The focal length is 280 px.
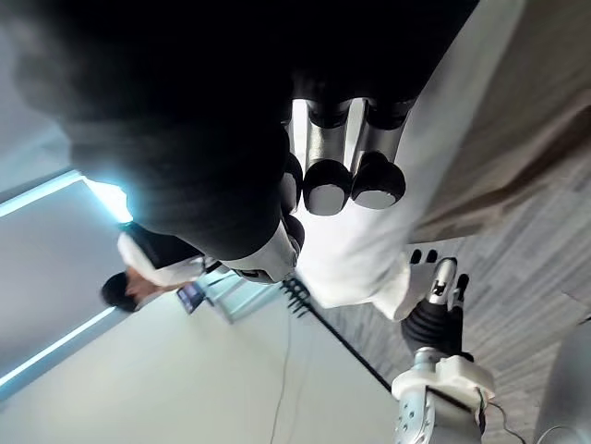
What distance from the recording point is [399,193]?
0.12 meters

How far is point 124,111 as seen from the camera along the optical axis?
0.04 metres

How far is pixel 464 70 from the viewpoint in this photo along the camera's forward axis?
142 mm

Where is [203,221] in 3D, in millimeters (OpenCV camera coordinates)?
(-20, -3, 66)

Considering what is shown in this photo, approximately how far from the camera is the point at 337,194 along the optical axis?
0.390 ft

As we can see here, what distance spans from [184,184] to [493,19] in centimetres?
16.0

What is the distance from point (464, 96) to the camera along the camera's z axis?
15.7 centimetres

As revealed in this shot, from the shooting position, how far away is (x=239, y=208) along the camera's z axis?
0.216 feet

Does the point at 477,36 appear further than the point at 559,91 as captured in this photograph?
No

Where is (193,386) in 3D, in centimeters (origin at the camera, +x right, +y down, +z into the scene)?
(-72.9, 117.1, 214.5)

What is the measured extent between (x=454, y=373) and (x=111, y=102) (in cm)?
33.7

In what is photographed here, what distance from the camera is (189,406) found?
2.06 metres

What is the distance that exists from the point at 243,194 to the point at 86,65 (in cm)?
3.4

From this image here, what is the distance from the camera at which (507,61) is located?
0.15m

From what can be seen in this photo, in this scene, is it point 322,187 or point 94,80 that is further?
point 322,187

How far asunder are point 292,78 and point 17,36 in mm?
51

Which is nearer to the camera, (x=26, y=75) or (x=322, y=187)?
(x=26, y=75)

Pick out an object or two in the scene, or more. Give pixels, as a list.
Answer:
- person [152, 269]
